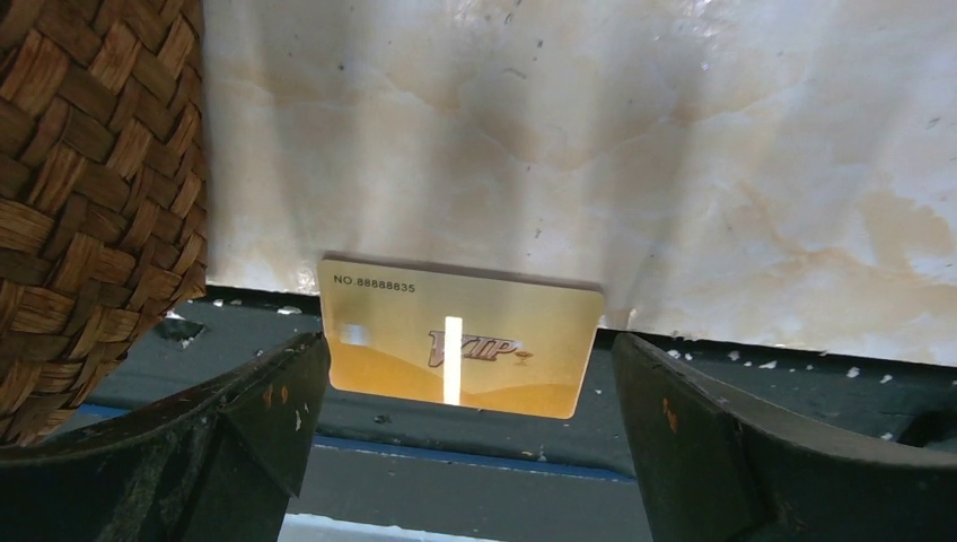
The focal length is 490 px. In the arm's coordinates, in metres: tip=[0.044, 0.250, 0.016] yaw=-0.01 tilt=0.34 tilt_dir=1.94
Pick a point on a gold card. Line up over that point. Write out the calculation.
Gold card: at (459, 339)
Going straight down, the gripper lands at: (468, 329)
Error right in the picture ≈ -0.003 m
Error up in the picture ≈ -0.004 m
Picture right, in the arm's axes = (cos(yaw), sin(yaw)) = (cos(-0.01), sin(-0.01)) = (1.000, -0.010)
Picture up, in the arm's axes = (-sin(yaw), cos(yaw)) = (0.010, 1.000)
Move = error right * picture right + error up * picture up = -0.003 * (1.000, -0.010) + (-0.004) * (0.010, 1.000) = (-0.003, -0.004) m
New position = tip + move = (0.044, 0.250) + (-0.003, -0.004) = (0.041, 0.246) m
Length of the move = sqrt((-0.003)^2 + (-0.004)^2) = 0.005 m
Lined up already (within 0.02 m)? 0.005 < 0.02, so yes
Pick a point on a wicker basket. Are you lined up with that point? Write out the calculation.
Wicker basket: at (101, 67)
Going straight down, the gripper lands at: (468, 329)
Error right in the picture ≈ -0.060 m
Error up in the picture ≈ 0.081 m
Picture right, in the arm's axes = (cos(yaw), sin(yaw)) = (cos(-0.01), sin(-0.01)) = (1.000, -0.010)
Picture up, in the arm's axes = (-sin(yaw), cos(yaw)) = (0.010, 1.000)
Move = error right * picture right + error up * picture up = -0.060 * (1.000, -0.010) + 0.081 * (0.010, 1.000) = (-0.059, 0.082) m
New position = tip + move = (0.044, 0.250) + (-0.059, 0.082) = (-0.015, 0.332) m
Length of the move = sqrt((-0.059)^2 + 0.082^2) = 0.101 m
Lined up (within 0.02 m)? 0.101 >= 0.02, so no
